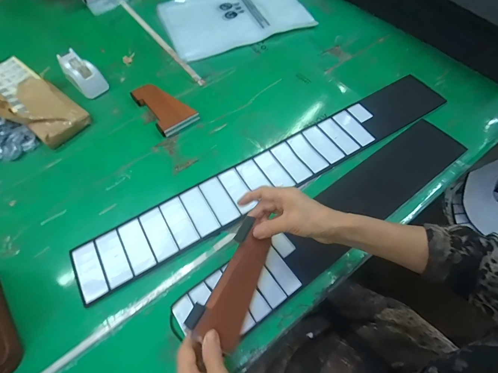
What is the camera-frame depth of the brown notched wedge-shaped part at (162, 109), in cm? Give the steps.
Opposite edges: (146, 84), (182, 128)
Physical span across the line of sight ≈ 12.0 cm
Span in the image = sqrt((182 - 146)^2 + (128 - 84)^2) = 57 px
Focal length ≈ 270 px
Distance from the camera = focal length * physical span / span in the image = 270 * 12.0 / 57 = 56.8 cm
